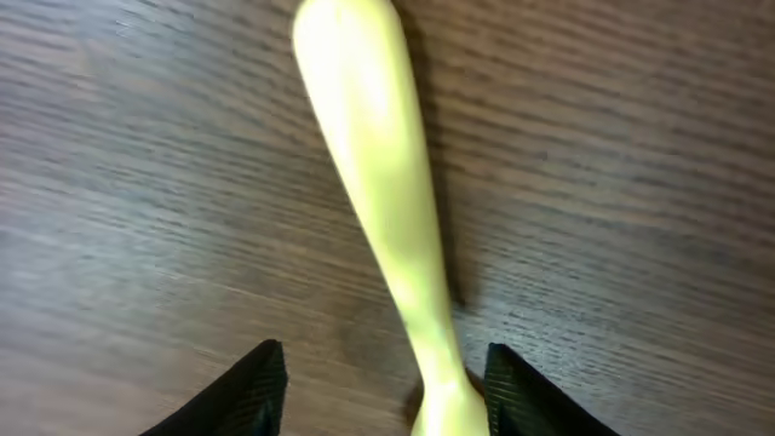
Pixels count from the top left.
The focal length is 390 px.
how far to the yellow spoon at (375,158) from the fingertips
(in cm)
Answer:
Roughly 4.8 cm
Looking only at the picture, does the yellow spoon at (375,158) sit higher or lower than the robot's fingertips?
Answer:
Higher
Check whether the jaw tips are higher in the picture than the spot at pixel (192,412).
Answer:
Yes
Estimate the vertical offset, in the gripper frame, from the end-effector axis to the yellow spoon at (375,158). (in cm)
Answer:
4.7 cm up
